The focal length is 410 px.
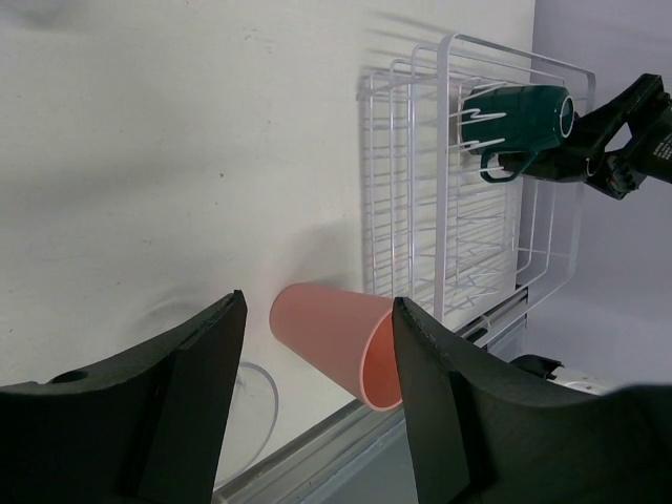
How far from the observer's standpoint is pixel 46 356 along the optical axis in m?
0.262

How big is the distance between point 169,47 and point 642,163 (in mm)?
499

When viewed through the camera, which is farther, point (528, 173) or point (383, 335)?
point (528, 173)

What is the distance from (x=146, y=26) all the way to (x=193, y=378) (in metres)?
0.267

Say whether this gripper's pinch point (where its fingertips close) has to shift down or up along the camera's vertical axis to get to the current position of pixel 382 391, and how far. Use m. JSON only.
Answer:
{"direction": "down", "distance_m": 0.094}

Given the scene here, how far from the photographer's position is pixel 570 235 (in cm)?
74.8

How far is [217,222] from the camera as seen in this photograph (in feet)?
1.088

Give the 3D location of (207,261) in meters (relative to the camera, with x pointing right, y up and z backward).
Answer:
(-0.102, -0.006, -0.331)

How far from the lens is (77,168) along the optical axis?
25.6cm

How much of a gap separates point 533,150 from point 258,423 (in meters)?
0.435

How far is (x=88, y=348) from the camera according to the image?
27.9 centimetres

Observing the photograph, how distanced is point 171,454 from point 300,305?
0.275 m

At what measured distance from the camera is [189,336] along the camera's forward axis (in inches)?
3.93

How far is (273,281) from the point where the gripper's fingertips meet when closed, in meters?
0.238

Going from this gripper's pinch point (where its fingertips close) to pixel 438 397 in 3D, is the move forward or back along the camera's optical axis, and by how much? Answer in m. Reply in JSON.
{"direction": "back", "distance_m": 0.064}

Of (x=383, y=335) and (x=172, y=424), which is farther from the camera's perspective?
(x=383, y=335)

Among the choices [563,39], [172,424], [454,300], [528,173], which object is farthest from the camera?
[563,39]

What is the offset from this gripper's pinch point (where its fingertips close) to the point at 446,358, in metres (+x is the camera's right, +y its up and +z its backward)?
(0.030, -0.005, 0.062)

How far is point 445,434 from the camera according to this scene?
0.080m

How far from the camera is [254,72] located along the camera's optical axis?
33.2cm

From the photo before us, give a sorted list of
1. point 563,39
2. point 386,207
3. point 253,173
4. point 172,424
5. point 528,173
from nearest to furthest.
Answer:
point 172,424 → point 253,173 → point 386,207 → point 528,173 → point 563,39

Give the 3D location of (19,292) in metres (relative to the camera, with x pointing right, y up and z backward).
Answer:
(-0.191, -0.023, -0.246)

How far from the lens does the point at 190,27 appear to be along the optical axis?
29.0 centimetres

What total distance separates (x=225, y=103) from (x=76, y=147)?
0.367 ft

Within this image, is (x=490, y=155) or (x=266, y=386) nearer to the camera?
(x=266, y=386)

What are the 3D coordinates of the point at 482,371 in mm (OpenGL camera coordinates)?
(29, -23, -80)

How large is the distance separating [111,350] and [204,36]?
237 mm
